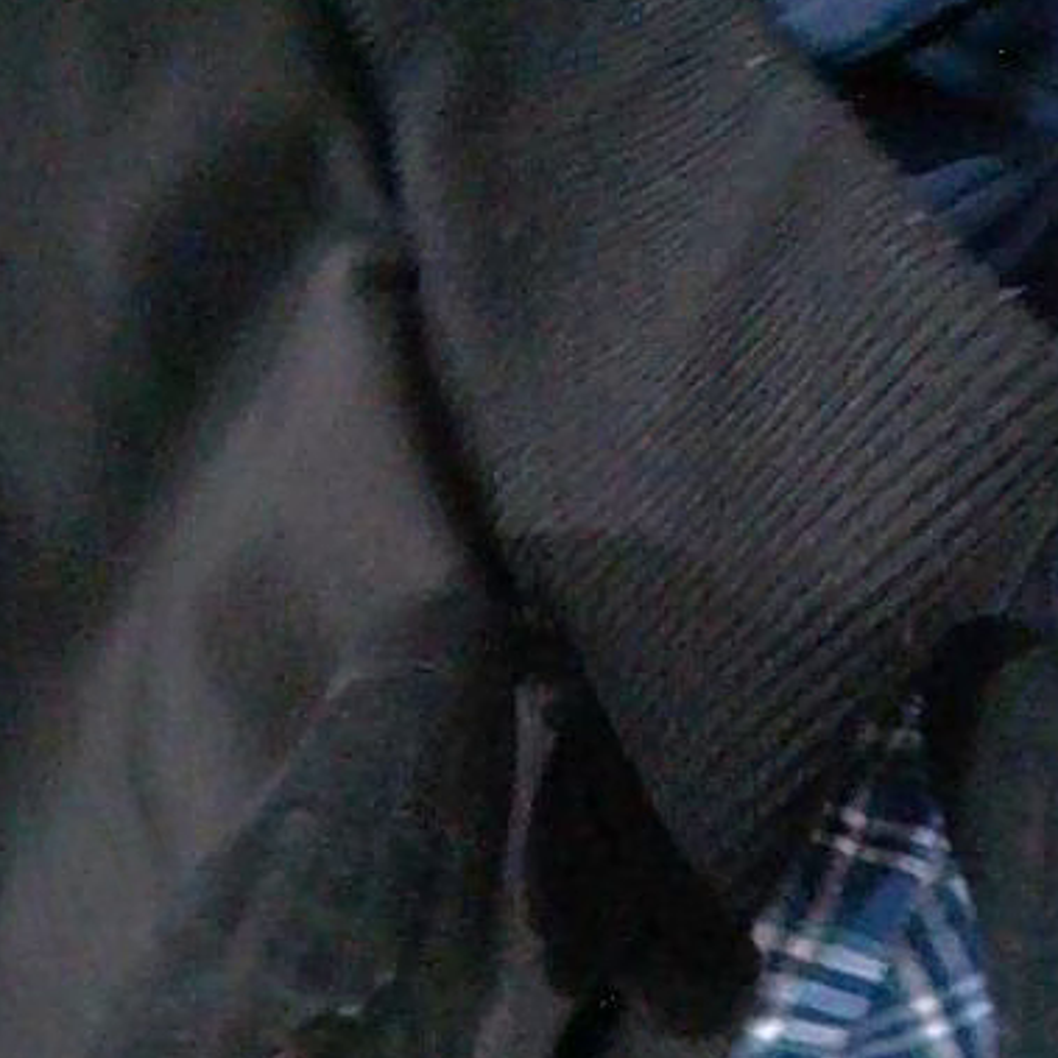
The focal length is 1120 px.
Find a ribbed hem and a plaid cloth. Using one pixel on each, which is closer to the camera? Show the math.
Ribbed hem: pixel (774, 442), depth: about 9.1 cm
Plaid cloth: pixel (875, 1014), depth: about 12.6 cm
Comparison: 9.1 < 12.6
Closer to the camera: ribbed hem
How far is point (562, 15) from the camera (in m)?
0.11
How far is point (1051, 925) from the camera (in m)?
0.07
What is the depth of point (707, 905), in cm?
9.4
